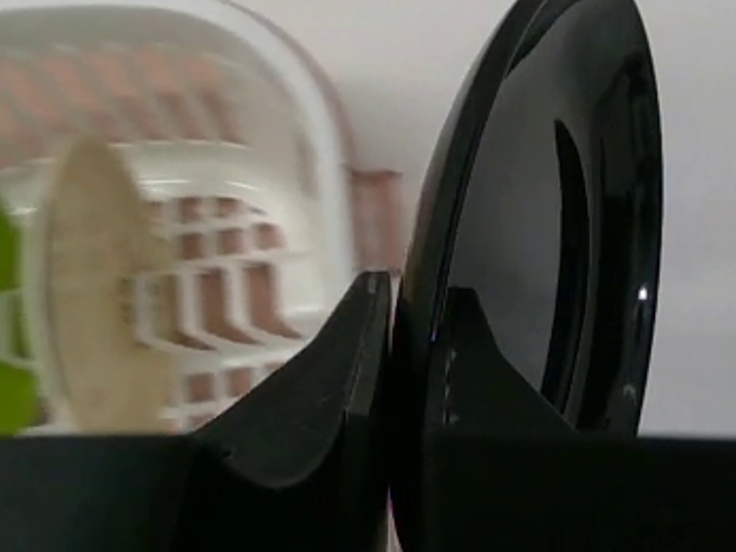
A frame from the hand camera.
> If I'm looking through this camera, how far away is the black plate at (x=550, y=221)?
(1) 18.7 centimeters (2) 6.9 centimeters (3) 11.4 centimeters
(1)
> For this image, determine the depth of pixel (x=11, y=221).
(1) 46.1 centimeters (2) 88.1 centimeters
(1)
> Depth of pixel (x=673, y=313) from the viewer?
(1) 23.3 centimeters (2) 46.9 centimeters (3) 33.1 centimeters
(2)
> Which is at less depth: pixel (x=647, y=117) or pixel (x=715, y=196)?
(1) pixel (x=647, y=117) (2) pixel (x=715, y=196)
(1)
> Find the depth of pixel (x=236, y=308).
(1) 23.3 centimeters (2) 43.7 centimeters
(2)
> What's the as-the-crow-flies distance from the black plate at (x=550, y=221) to pixel (x=620, y=223)?
(1) 3.4 centimeters (2) 1.6 centimeters
(1)
> Please tell me whether pixel (x=620, y=223) or pixel (x=94, y=355) is farther from the camera.
(1) pixel (x=94, y=355) (2) pixel (x=620, y=223)
(1)
